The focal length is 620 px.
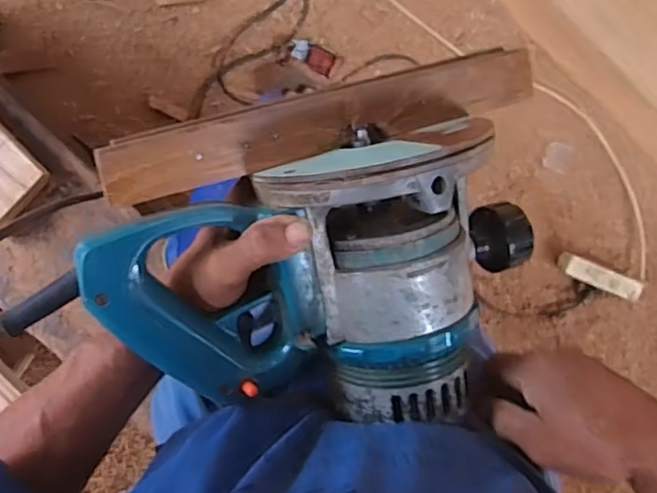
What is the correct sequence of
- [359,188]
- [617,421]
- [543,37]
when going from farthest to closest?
[543,37]
[617,421]
[359,188]

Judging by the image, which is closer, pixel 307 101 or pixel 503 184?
pixel 307 101

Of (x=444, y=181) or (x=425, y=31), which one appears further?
(x=425, y=31)

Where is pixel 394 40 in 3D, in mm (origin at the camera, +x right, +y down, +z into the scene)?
(124, -403, 1261)

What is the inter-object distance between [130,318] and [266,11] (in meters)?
0.988

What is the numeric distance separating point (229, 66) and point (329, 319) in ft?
3.108

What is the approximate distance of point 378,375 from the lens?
0.408 meters

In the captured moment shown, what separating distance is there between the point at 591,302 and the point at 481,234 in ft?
3.250

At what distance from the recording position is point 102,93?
1156 millimetres

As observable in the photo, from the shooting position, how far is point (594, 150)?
1305 mm

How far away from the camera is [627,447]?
1.239 feet

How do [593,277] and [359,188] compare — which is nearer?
[359,188]

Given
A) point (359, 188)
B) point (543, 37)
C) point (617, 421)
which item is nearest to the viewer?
point (359, 188)

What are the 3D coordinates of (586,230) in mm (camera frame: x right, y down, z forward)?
(520, -29, 1332)

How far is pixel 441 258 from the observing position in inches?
15.50

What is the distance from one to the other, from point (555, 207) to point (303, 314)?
1040 millimetres

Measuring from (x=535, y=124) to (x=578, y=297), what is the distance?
0.363 meters

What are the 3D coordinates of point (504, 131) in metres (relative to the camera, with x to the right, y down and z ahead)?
(0.343, -0.225, 1.284)

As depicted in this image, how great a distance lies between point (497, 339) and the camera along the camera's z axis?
137.9 centimetres

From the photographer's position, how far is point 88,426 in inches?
15.35

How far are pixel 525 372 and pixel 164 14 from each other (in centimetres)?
103.1

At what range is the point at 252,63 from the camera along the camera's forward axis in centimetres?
124.1

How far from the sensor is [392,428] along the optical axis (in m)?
0.409
